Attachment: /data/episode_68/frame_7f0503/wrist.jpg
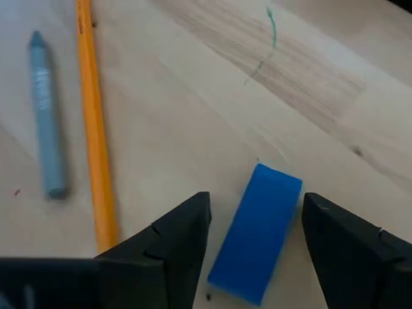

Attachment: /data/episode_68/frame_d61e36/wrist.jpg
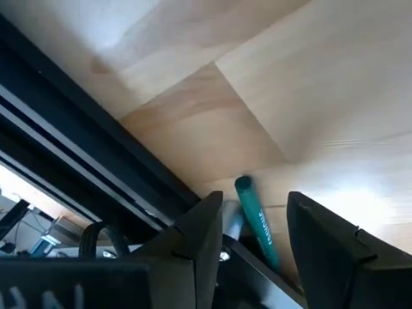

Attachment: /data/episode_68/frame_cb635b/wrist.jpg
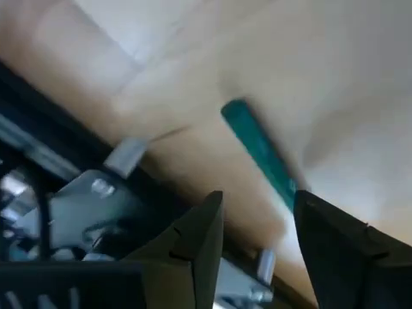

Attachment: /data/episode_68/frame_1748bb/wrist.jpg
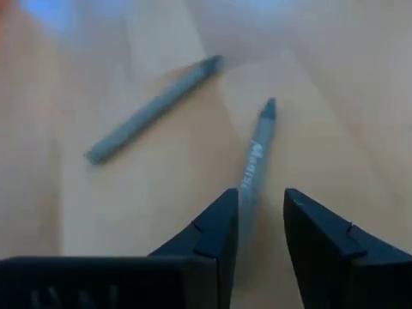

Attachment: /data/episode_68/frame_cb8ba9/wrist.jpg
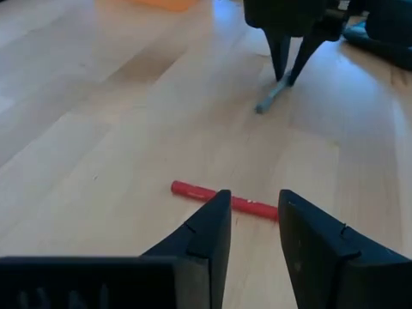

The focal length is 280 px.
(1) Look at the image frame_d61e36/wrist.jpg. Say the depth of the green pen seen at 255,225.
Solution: 12.6 cm
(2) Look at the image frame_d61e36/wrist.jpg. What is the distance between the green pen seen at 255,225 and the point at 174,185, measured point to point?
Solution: 4.2 cm
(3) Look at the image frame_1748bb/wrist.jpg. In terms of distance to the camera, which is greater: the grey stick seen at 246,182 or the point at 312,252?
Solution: the grey stick seen at 246,182
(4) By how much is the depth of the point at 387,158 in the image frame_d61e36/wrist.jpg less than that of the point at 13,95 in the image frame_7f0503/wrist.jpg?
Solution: 4.5 cm
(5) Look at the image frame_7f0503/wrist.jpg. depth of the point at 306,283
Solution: 9.1 cm
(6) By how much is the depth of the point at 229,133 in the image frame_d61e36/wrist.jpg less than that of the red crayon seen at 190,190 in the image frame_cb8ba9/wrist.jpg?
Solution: 9.8 cm
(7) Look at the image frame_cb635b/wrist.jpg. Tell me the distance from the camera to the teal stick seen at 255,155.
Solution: 9.7 cm
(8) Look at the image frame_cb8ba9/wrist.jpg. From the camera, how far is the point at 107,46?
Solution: 33.8 cm
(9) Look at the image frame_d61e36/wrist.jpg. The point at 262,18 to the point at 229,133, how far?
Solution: 4.0 cm
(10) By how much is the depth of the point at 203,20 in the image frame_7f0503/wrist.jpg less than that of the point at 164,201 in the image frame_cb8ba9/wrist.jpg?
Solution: 5.7 cm
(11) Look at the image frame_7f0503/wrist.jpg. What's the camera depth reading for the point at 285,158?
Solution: 10.5 cm
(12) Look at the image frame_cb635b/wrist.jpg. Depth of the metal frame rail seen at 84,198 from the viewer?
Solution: 13.9 cm
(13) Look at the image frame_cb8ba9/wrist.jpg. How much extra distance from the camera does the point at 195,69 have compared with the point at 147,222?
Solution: 12.7 cm
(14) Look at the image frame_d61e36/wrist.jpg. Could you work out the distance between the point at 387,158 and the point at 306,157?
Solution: 2.5 cm
